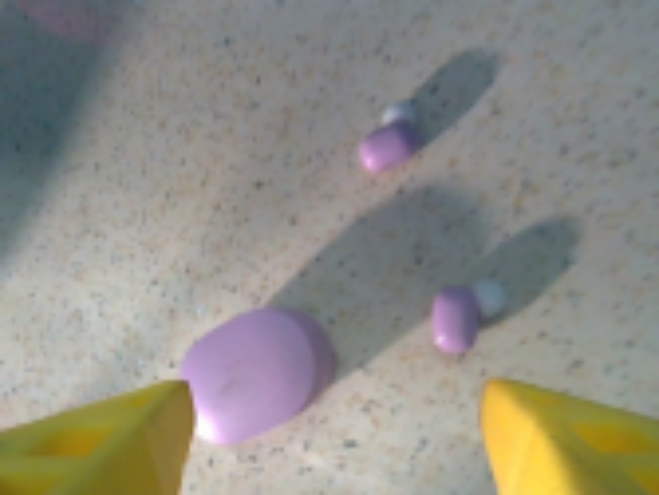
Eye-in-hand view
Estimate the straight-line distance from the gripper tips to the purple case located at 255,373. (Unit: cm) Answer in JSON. {"answer_cm": 5.1}
